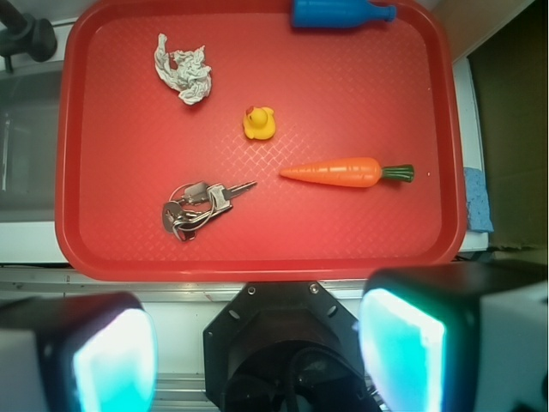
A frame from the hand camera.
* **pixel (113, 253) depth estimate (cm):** 27.6
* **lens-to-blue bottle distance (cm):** 27.2
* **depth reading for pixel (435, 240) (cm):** 28.6
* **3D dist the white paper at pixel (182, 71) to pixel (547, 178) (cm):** 34.9
